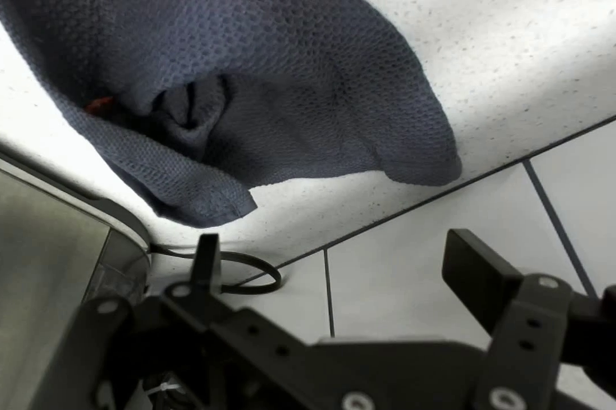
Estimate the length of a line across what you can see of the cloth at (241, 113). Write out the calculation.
Physical span ≈ 23.8 cm
Endpoints: (63, 113), (443, 113)
Span in the image = 443 - 63 = 380 px
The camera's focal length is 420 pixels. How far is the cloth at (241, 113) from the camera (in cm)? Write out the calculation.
Depth = focal length × physical span / span in the image = 420 × 23.8 / 380 = 26.3 cm
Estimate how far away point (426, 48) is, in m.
0.262
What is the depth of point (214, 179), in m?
0.285
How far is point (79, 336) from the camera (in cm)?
9.6
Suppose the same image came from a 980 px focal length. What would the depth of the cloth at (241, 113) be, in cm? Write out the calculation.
Depth = focal length × physical span / span in the image = 980 × 23.8 / 380 = 61.4 cm
